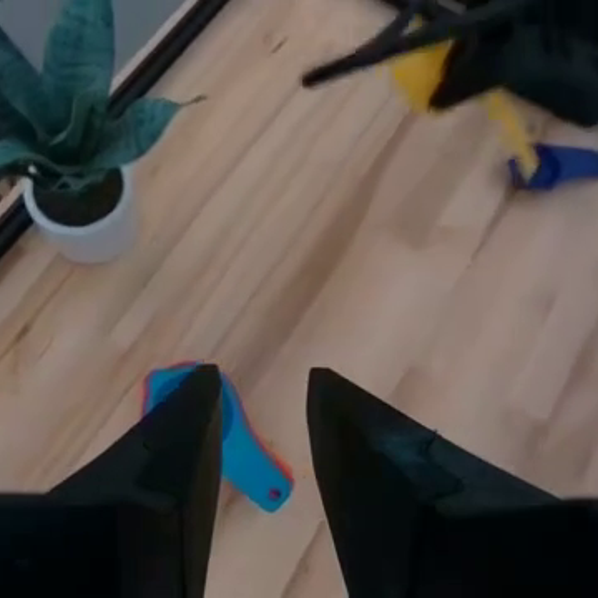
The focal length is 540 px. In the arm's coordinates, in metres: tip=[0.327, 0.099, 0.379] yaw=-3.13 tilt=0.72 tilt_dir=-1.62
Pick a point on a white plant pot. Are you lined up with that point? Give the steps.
White plant pot: pixel (92, 243)
Where the gripper would land if lowered vertically: (213, 487)
Error right in the image ≈ -0.114 m
Error up in the image ≈ 0.203 m
Image right, in the arm's axes = (cos(yaw), sin(yaw)) = (cos(-3.13), sin(-3.13)) = (-1.000, -0.012)
Image up, in the arm's axes = (-sin(yaw), cos(yaw)) = (0.012, -1.000)
Move = error right × image right + error up × image up = -0.114 × (-1.000, -0.012) + 0.203 × (0.012, -1.000) = (0.116, -0.202) m
New position = tip + move = (0.327, 0.099) + (0.116, -0.202) = (0.443, -0.103) m
Distance to move = √(0.116² + (-0.202)²) = 0.233 m
Lined up (within 0.02 m)? 0.233 ≥ 0.02, so no
